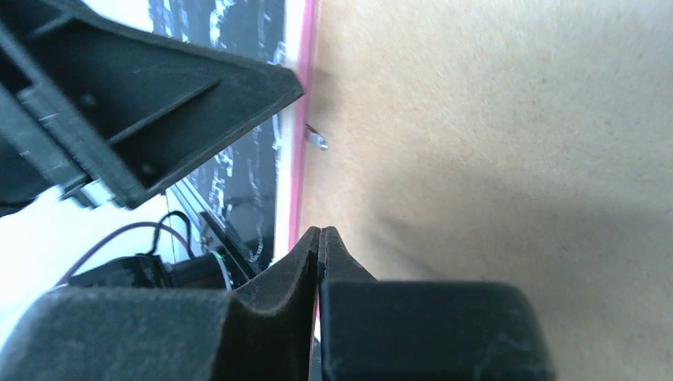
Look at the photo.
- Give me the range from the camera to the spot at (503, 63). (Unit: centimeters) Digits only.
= 11.4
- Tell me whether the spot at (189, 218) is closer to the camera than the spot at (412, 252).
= Nope
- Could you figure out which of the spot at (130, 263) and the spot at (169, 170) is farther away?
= spot at (130, 263)
